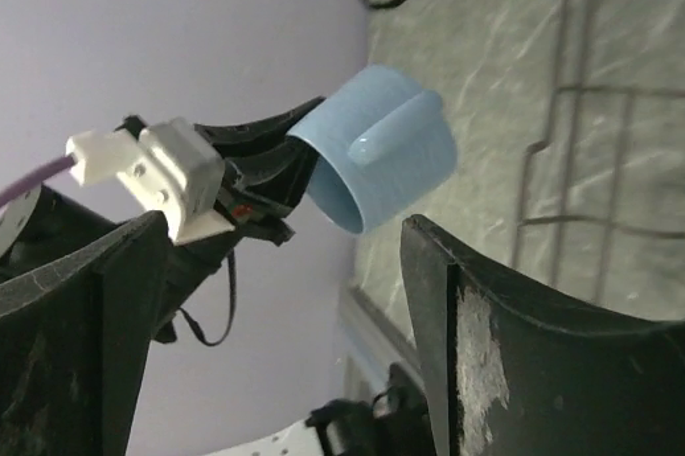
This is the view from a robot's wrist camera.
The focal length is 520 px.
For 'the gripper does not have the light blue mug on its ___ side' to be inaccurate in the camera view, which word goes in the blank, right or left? right
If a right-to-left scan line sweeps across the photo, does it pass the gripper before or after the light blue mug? after
